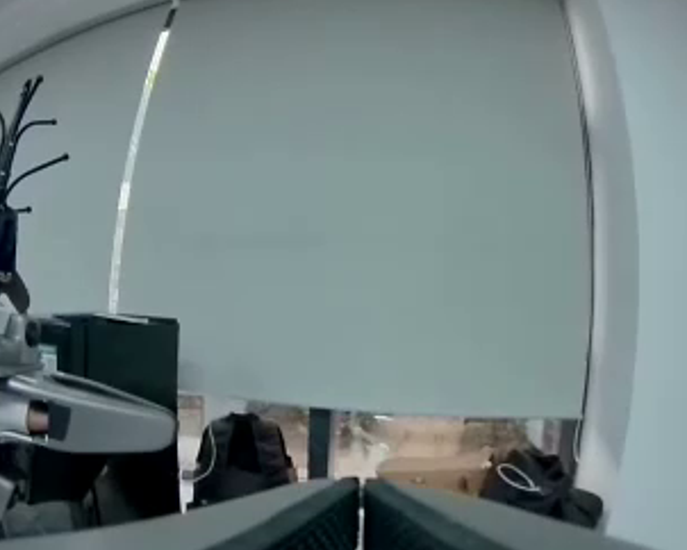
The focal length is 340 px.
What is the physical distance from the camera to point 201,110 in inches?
49.60

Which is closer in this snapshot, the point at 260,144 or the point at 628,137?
the point at 628,137

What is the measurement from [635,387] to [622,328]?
183mm

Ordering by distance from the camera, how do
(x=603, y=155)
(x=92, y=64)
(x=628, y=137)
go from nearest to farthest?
(x=628, y=137), (x=603, y=155), (x=92, y=64)

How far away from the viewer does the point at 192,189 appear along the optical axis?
122.0 cm

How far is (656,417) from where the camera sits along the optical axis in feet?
2.382

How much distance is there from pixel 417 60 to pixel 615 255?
38.30 inches

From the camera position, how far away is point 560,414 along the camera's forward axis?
963mm

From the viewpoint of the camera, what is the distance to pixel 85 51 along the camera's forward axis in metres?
1.444

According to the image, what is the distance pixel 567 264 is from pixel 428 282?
1.588 feet

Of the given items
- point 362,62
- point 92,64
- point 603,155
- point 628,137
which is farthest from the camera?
point 92,64

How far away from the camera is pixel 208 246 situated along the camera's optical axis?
1.181 metres

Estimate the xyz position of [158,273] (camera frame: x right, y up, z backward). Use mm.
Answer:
(-686, 13, -1202)

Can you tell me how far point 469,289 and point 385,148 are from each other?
1.800 feet

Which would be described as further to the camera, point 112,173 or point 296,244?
point 112,173

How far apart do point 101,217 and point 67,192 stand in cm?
28.4

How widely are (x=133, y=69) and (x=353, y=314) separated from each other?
150.4 cm

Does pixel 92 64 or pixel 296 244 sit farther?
pixel 92 64

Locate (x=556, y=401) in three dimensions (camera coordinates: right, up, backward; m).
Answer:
(0.704, -0.410, -0.971)

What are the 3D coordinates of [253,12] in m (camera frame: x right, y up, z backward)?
(-0.396, 1.137, -1.298)

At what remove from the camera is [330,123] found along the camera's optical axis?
3.851ft

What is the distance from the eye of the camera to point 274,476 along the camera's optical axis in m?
0.979

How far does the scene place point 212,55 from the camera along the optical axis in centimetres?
129.3
